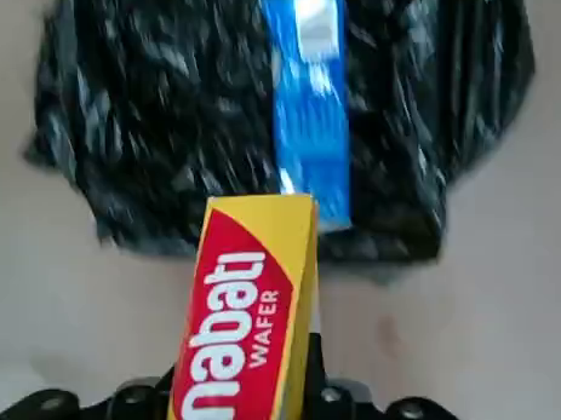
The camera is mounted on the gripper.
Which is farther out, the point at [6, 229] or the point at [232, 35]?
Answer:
the point at [6, 229]
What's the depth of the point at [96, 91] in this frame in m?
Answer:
roughly 0.358 m
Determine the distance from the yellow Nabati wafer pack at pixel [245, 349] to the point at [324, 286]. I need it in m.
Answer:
roughly 0.394 m
